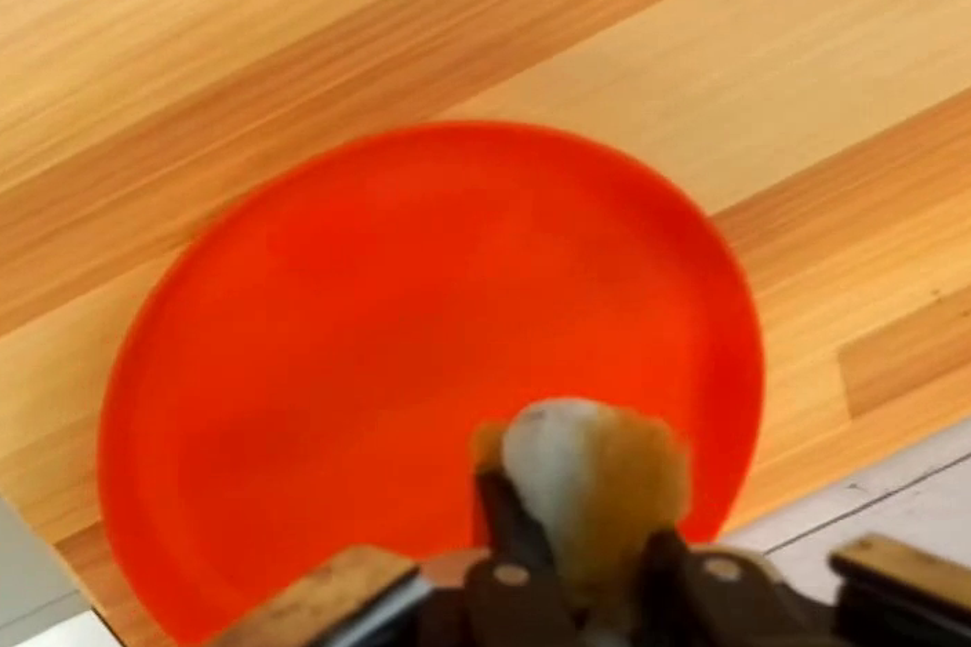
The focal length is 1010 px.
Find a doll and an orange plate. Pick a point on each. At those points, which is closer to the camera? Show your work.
Doll: pixel (597, 475), depth: about 15.3 cm
Orange plate: pixel (373, 337), depth: about 26.8 cm
Comparison: 15.3 < 26.8
Closer: doll
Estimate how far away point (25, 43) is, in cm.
22.1
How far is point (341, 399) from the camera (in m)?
0.275
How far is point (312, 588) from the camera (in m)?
0.123
